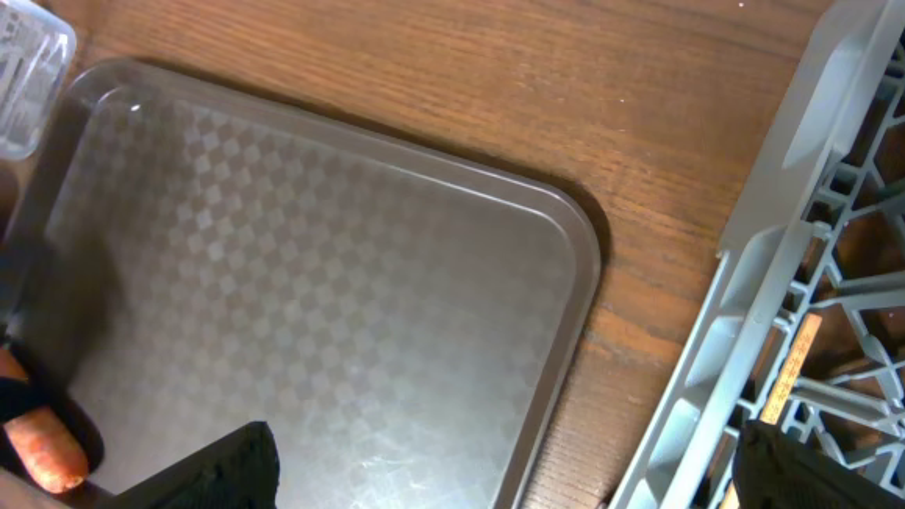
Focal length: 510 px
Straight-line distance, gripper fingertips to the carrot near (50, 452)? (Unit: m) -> About 0.397 metres
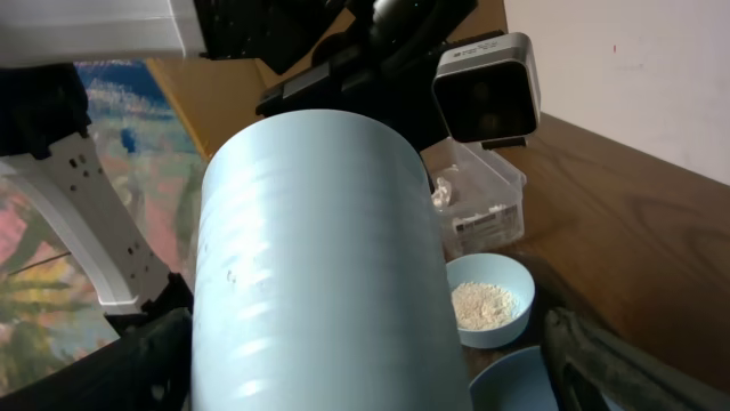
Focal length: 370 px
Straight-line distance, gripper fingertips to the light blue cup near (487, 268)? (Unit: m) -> About 0.407 metres
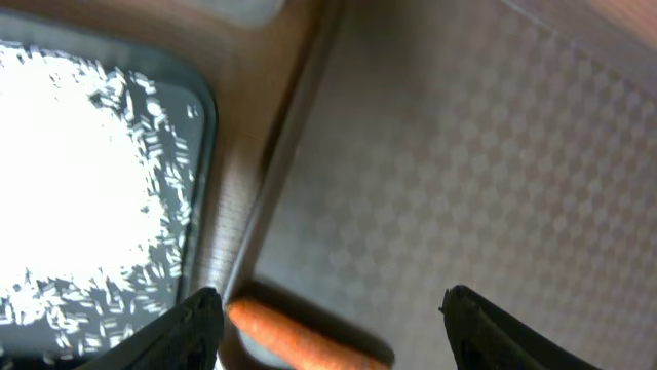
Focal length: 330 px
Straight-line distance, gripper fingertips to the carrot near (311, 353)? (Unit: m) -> About 0.112 metres
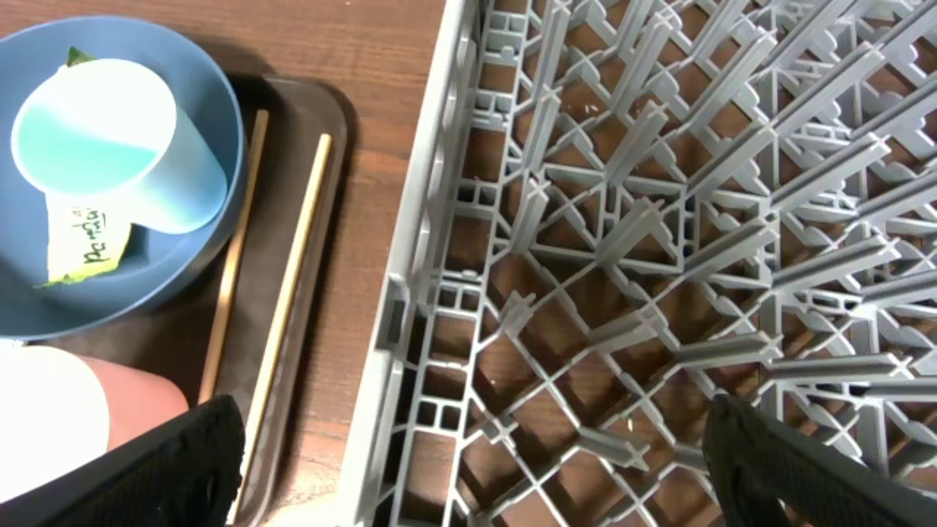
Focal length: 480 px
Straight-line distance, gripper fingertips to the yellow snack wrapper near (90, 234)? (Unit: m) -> About 0.305 metres
